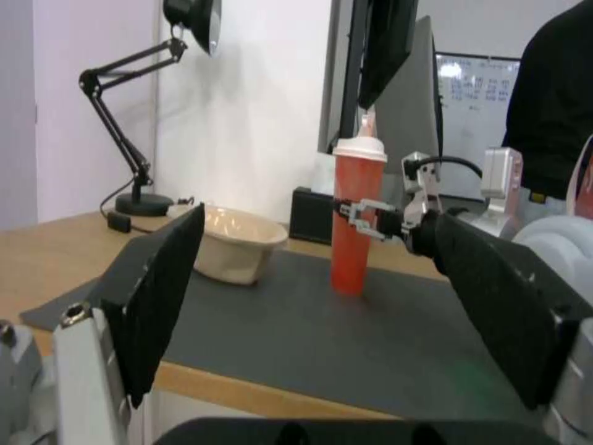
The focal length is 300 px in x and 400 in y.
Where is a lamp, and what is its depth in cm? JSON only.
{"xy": [145, 203], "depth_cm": 79.0}
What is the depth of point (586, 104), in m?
1.049
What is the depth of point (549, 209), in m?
1.095
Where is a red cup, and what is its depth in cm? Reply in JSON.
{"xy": [361, 158], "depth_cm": 45.3}
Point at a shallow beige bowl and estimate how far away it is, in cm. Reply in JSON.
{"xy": [239, 240], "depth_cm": 42.4}
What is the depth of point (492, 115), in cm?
254.1
